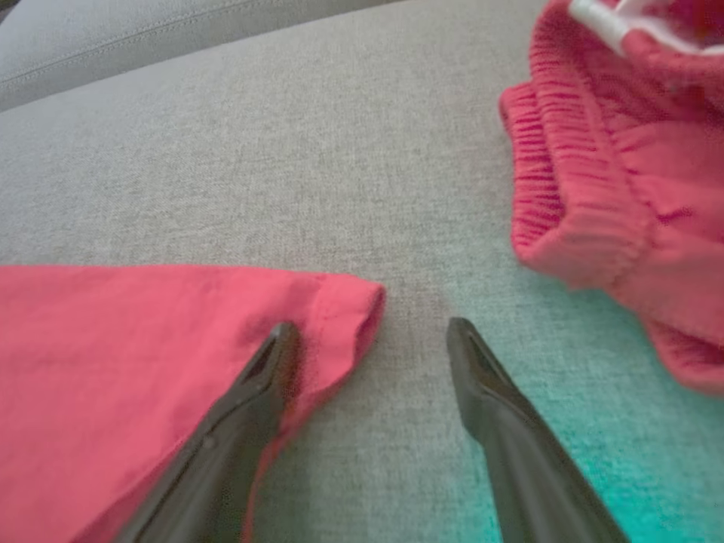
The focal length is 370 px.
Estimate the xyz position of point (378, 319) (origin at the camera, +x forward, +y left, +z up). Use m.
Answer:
(0.103, -0.005, -0.013)

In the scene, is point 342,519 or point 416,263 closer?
point 342,519

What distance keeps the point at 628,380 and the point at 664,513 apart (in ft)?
0.094

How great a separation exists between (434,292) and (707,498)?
7.6 centimetres

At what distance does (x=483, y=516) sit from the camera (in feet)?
0.250

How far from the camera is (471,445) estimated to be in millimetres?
84

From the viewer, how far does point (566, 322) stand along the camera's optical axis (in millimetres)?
95

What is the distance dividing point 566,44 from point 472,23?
0.111 m

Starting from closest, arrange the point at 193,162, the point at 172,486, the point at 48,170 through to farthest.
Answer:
1. the point at 172,486
2. the point at 193,162
3. the point at 48,170

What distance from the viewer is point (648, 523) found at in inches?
2.78

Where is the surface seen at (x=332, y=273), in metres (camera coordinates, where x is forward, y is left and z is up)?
(0.112, 0.009, -0.001)

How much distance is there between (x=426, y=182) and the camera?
0.130 meters

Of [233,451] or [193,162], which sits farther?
[193,162]

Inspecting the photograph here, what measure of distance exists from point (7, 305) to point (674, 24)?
0.220 meters

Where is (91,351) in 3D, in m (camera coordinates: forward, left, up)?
(0.112, 0.083, -0.025)

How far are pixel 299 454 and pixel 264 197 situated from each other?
0.298ft

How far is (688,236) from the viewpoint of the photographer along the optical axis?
0.072m

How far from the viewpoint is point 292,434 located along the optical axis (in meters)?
0.092

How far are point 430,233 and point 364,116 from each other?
0.226ft

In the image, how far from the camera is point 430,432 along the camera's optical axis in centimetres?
8.7

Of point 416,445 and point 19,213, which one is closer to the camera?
point 416,445

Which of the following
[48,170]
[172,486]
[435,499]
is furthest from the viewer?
[48,170]

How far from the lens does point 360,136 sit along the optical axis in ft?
0.496
